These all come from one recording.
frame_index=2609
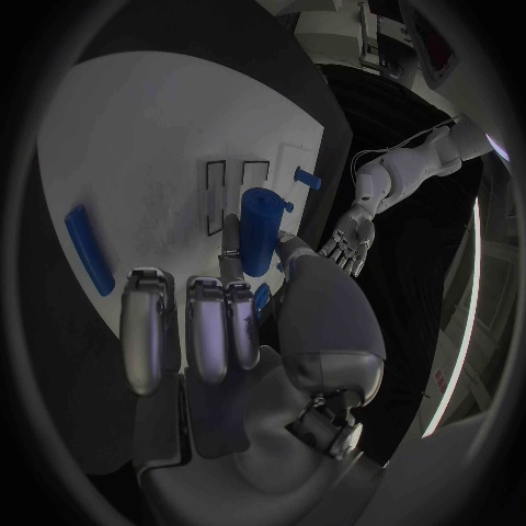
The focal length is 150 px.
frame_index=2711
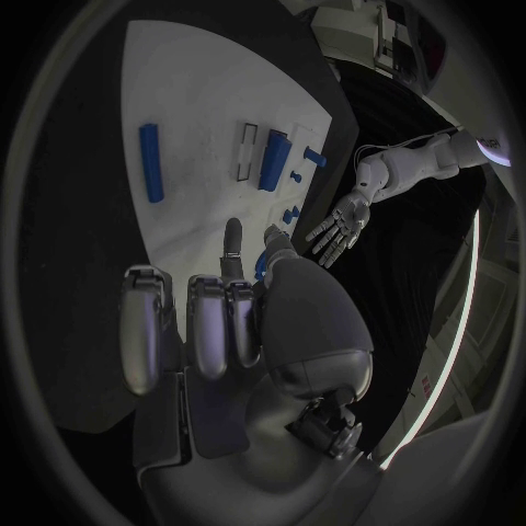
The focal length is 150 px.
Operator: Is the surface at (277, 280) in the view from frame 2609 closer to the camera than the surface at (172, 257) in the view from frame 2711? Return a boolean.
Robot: False
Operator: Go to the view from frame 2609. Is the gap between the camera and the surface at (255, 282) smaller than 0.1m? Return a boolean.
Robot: False
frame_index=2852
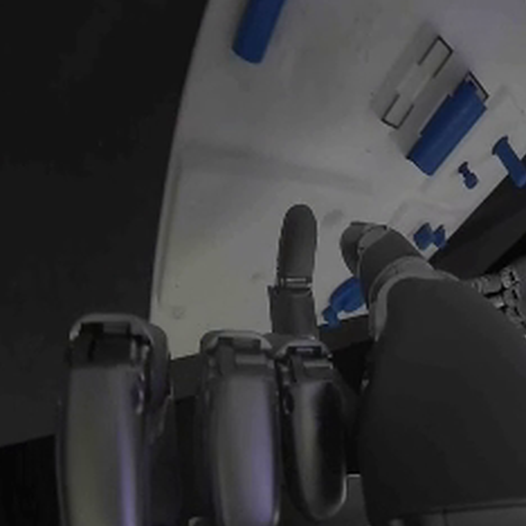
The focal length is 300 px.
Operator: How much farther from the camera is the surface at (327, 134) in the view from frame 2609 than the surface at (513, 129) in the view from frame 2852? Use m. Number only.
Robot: 0.050
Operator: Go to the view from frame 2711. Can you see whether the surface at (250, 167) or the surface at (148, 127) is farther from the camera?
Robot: surface at (250, 167)
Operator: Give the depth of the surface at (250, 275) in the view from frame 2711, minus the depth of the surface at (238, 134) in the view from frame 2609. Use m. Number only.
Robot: 0.244
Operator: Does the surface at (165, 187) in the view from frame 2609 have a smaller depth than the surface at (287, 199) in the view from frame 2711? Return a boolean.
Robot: True
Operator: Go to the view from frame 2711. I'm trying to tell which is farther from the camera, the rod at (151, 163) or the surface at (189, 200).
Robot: surface at (189, 200)
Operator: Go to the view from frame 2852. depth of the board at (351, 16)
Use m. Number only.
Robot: 0.131
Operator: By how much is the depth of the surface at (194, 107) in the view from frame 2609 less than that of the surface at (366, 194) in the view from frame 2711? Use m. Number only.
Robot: 0.260
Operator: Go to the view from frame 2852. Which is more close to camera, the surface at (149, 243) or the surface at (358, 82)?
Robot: surface at (358, 82)
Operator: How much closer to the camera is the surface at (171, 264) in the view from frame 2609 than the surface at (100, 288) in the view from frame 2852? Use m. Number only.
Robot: 0.089
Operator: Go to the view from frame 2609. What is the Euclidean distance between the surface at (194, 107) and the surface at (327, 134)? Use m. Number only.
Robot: 0.322
